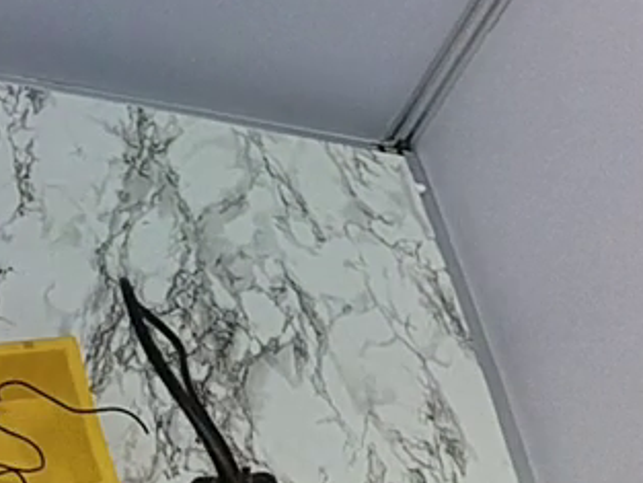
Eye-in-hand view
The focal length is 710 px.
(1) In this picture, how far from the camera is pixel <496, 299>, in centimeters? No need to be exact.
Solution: 78
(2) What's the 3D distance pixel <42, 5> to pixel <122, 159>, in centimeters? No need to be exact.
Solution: 21
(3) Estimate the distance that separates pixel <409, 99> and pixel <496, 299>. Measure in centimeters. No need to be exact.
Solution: 32
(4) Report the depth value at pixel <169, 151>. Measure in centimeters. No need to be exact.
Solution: 75
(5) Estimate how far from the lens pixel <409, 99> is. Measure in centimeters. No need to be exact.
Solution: 95
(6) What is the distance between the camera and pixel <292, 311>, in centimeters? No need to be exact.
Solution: 68
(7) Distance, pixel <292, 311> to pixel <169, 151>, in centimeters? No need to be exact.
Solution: 22
